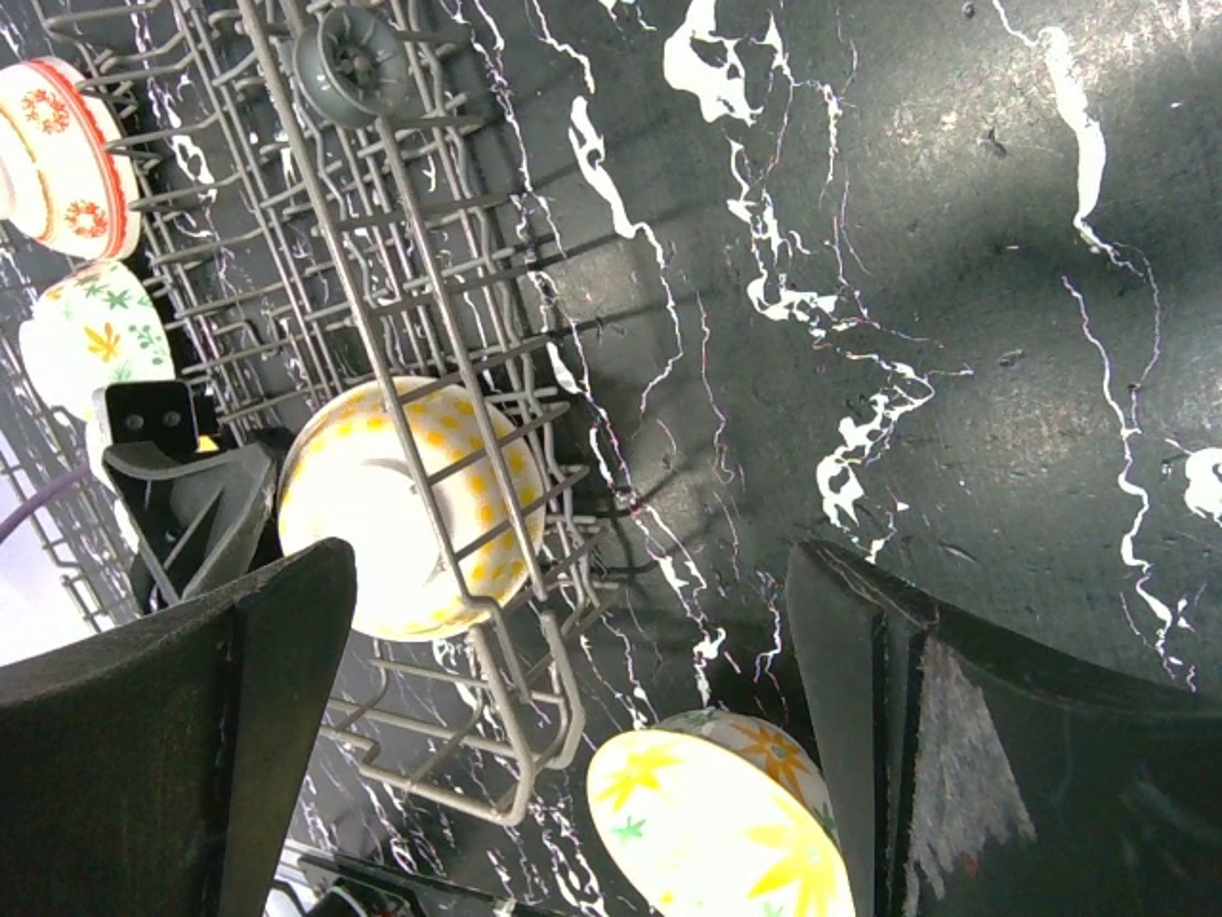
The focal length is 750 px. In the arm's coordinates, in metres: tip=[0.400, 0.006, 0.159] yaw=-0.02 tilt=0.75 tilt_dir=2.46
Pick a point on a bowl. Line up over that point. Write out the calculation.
Bowl: pixel (69, 191)
Where the gripper would land: (827, 369)
Gap right in the image ≈ -0.422 m
Gap up in the image ≈ 0.034 m
Image right, in the arm's axes = (cos(yaw), sin(yaw)) = (cos(-0.02), sin(-0.02)) = (1.000, -0.020)
Image up, in the arm's axes = (-sin(yaw), cos(yaw)) = (0.020, 1.000)
Move = gap right × image right + gap up × image up = -0.422 × (1.000, -0.020) + 0.034 × (0.020, 1.000) = (-0.421, 0.042) m
Goal = tip + move = (0.400, 0.006) + (-0.421, 0.042) = (-0.021, 0.048) m
Distance to move = √((-0.421)² + 0.042²) = 0.423 m
Already lined up (within 0.02 m)? 0.423 ≥ 0.02, so no
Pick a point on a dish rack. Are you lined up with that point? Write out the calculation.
Dish rack: pixel (401, 277)
Where the gripper would land: (827, 369)
Gap right in the image ≈ -0.206 m
Gap up in the image ≈ 0.005 m
Image right, in the arm's axes = (cos(yaw), sin(yaw)) = (cos(-0.02), sin(-0.02)) = (1.000, -0.020)
Image up, in the arm's axes = (-sin(yaw), cos(yaw)) = (0.020, 1.000)
Move = gap right × image right + gap up × image up = -0.206 × (1.000, -0.020) + 0.005 × (0.020, 1.000) = (-0.206, 0.009) m
Goal = tip + move = (0.400, 0.006) + (-0.206, 0.009) = (0.194, 0.015) m
Distance to move = √((-0.206)² + 0.009²) = 0.206 m
Lined up (within 0.02 m)? 0.206 ≥ 0.02, so no
